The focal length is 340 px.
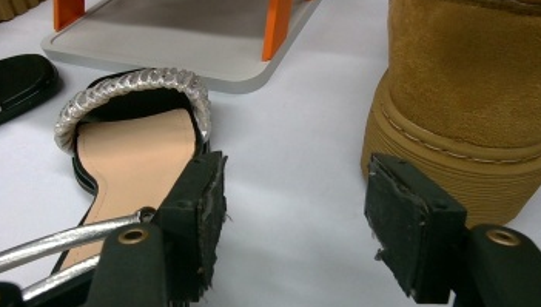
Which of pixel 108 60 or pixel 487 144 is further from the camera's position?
pixel 108 60

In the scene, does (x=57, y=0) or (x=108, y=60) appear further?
(x=57, y=0)

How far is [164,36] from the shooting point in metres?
0.312

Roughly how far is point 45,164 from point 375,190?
22.7 centimetres

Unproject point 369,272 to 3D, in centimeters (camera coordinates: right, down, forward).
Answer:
(4.6, 5.5, 15.6)

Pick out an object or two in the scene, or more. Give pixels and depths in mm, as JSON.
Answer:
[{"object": "tan boot", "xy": [480, 93], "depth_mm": 125}]

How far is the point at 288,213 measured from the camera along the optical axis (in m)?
0.182

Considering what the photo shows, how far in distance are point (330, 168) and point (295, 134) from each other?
0.036m

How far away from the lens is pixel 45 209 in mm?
201

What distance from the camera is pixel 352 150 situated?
0.207 m

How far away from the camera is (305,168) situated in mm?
201

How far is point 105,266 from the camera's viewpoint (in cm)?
5.8

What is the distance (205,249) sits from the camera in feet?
0.246

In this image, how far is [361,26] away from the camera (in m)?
0.302

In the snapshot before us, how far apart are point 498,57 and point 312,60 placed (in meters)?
0.169

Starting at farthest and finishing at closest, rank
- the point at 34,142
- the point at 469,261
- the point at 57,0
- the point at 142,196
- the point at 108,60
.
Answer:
the point at 57,0
the point at 108,60
the point at 34,142
the point at 142,196
the point at 469,261

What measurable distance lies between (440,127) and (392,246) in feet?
0.249

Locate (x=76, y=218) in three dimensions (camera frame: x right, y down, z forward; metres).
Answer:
(-0.114, 0.038, 0.194)
